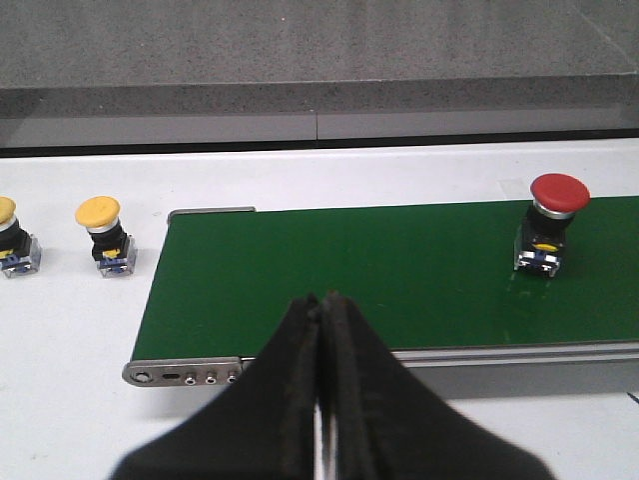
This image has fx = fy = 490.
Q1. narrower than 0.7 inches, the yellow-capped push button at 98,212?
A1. no

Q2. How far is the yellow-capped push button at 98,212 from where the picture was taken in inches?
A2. approx. 17.4 inches

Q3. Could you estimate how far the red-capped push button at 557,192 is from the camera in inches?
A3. approx. 14.4 inches

